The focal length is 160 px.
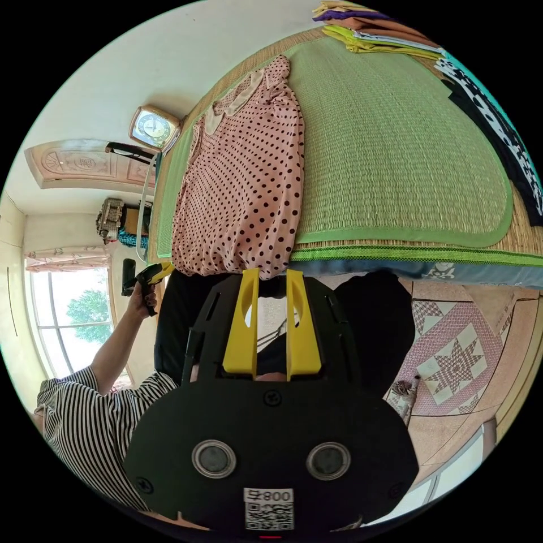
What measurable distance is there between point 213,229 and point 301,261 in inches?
7.42

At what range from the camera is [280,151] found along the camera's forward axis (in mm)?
211

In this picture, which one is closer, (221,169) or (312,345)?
(312,345)

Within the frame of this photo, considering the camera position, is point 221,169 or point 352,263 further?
point 221,169

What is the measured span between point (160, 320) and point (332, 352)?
0.49 m

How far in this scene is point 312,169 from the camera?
185mm

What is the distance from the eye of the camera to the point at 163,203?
0.69 meters

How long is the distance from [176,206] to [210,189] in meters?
0.24

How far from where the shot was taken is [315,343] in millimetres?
69

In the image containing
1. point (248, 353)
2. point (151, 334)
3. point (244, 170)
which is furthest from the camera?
point (151, 334)

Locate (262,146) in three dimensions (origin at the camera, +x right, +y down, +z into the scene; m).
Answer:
(-0.021, -0.238, 0.237)

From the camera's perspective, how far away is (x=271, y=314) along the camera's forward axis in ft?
3.62

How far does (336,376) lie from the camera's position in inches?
2.14

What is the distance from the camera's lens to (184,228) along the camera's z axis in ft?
1.42

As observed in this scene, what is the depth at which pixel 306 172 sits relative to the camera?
191 millimetres

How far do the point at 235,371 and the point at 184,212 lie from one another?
1.707ft

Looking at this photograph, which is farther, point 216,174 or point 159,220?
point 159,220

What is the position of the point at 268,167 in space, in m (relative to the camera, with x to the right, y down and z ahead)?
(-0.008, -0.174, 0.221)

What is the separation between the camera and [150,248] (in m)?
0.84

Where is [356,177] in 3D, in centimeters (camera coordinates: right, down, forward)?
(9.3, -11.1, 14.6)

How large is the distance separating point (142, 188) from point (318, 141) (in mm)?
2383

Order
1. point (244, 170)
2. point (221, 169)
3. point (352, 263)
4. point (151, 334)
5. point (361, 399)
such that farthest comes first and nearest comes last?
point (151, 334) → point (221, 169) → point (244, 170) → point (352, 263) → point (361, 399)

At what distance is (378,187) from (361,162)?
40mm
